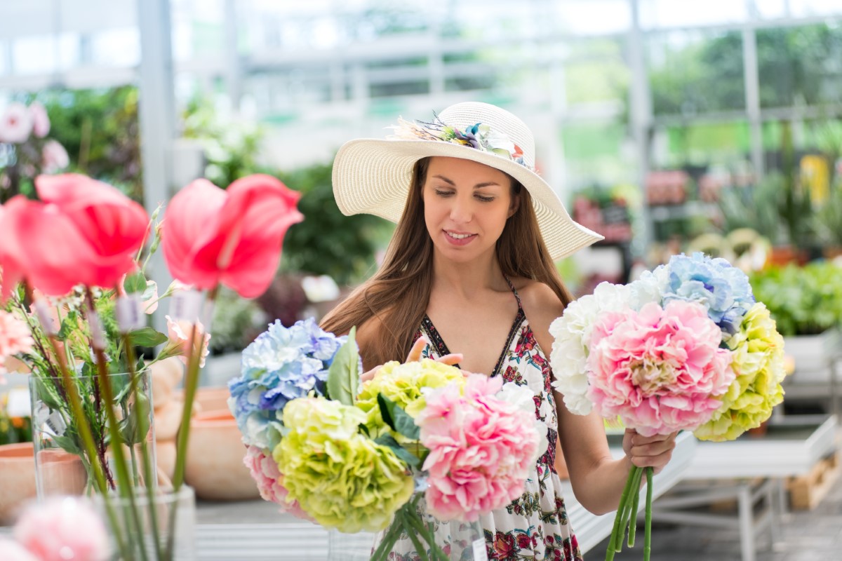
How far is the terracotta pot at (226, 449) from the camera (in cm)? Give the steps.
Edges: (221, 409), (221, 499)
Actual size ≈ 15.0 cm
Size in pixels = 499 - 409 = 90 px
Focal length ≈ 2160 px
Depth = focal length × actual size / size in pixels = 2160 × 15.0 / 90 = 360.0 cm
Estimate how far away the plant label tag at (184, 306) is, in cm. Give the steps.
Edges: (170, 306), (202, 306)
Actual size ≈ 3.2 cm
Size in pixels = 202 - 170 = 32 px
Depth = focal length × actual size / size in pixels = 2160 × 3.2 / 32 = 216.0 cm
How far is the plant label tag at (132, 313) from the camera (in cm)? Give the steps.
Edges: (128, 294), (128, 333)
Actual size ≈ 3.8 cm
Size in pixels = 333 - 294 = 39 px
Depth = focal length × actual size / size in pixels = 2160 × 3.8 / 39 = 210.5 cm
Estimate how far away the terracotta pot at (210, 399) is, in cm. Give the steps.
Edges: (195, 399), (228, 399)
Actual size ≈ 6.6 cm
Size in pixels = 228 - 195 = 33 px
Depth = focal length × actual size / size in pixels = 2160 × 6.6 / 33 = 432.0 cm
